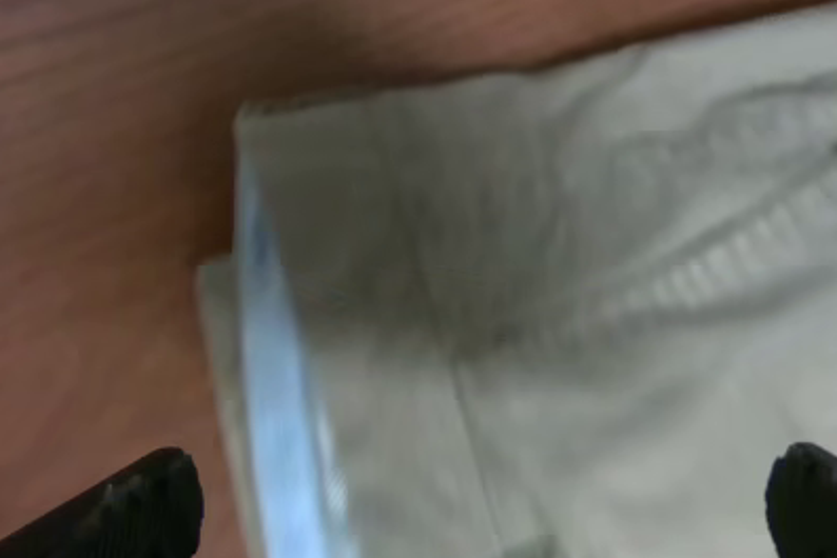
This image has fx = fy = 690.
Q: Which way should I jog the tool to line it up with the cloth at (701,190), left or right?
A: right
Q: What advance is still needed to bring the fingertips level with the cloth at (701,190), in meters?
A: 0.122 m
